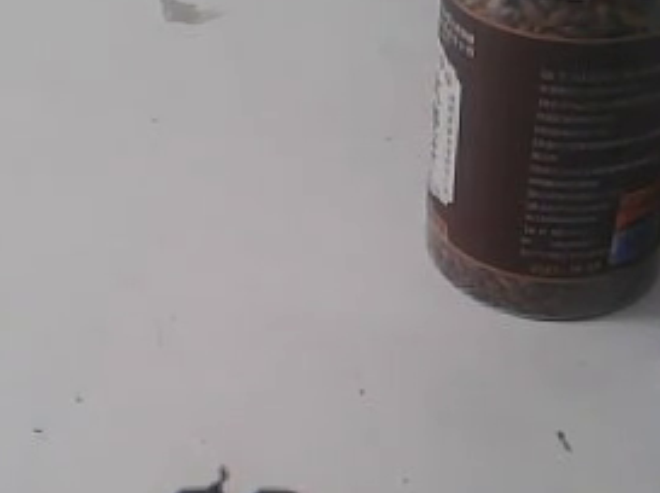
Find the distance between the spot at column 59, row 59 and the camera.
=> Roughly 48.7 centimetres.
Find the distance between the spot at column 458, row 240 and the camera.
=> Roughly 36.0 centimetres.
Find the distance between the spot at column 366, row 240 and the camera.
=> Roughly 39.3 centimetres.
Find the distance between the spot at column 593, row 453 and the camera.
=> Roughly 32.2 centimetres.
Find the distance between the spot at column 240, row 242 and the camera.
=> Roughly 39.1 centimetres.
